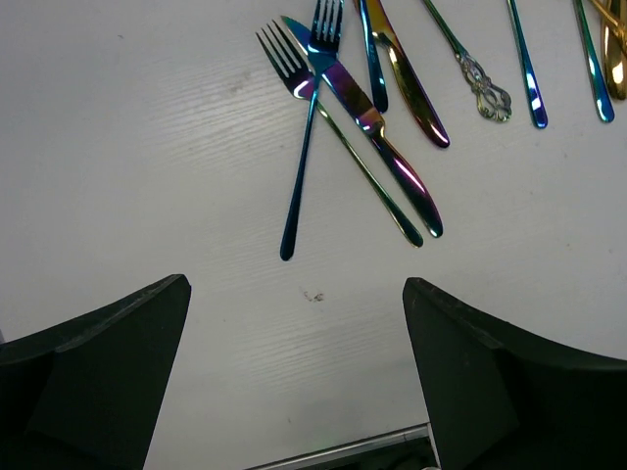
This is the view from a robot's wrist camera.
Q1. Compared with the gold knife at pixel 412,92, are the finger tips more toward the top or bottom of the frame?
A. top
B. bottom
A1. B

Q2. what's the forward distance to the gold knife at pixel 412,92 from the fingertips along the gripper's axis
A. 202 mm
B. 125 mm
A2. A

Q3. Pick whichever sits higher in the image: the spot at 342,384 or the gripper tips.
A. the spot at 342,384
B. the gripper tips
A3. B

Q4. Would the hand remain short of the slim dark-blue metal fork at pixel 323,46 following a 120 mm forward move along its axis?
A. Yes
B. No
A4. A

